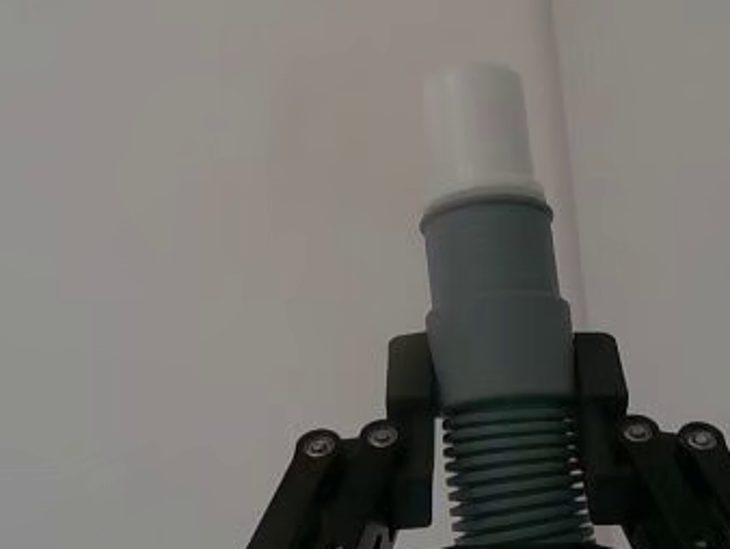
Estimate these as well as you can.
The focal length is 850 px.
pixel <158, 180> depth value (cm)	53.2
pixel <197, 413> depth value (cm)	49.8
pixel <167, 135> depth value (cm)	54.0
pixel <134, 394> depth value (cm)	50.0
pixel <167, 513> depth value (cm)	48.6
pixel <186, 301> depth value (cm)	51.5
